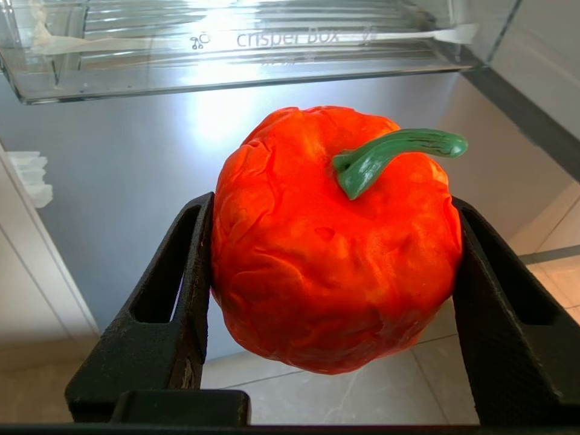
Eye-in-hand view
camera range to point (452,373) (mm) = 1045
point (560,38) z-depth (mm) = 326
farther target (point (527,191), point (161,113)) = point (527,191)
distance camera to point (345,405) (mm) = 971
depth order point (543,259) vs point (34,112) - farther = point (543,259)
